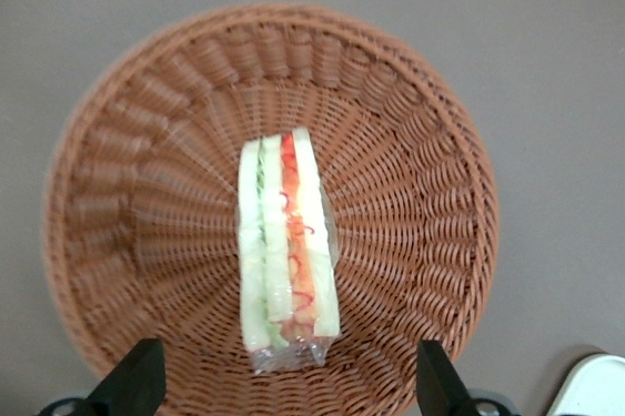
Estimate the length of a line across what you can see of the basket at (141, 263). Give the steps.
Physical size ≈ 29.1 cm
Edges: (44, 228), (496, 228)
Size in the image = 496 - 44 = 452 px
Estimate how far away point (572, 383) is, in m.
0.347
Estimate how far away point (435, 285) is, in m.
0.309
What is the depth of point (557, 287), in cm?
35.2
